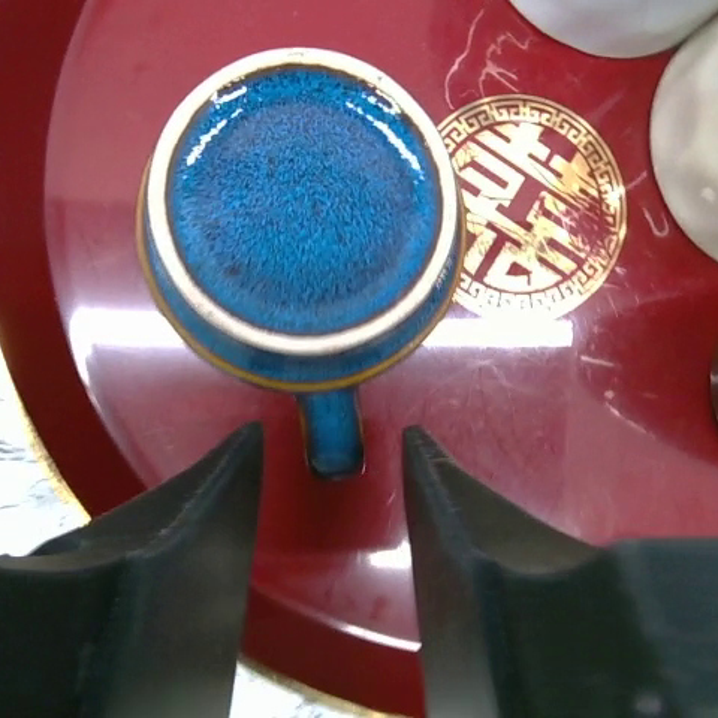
If the red tray @ <560, 380> were nudged away from the picture's centre line, which way would it travel, left or right?
right
In a 1x2 grid whose cells are indexed by decreasing x, which cell contains the red tray @ <560, 380>, column 1 or column 0?
column 0
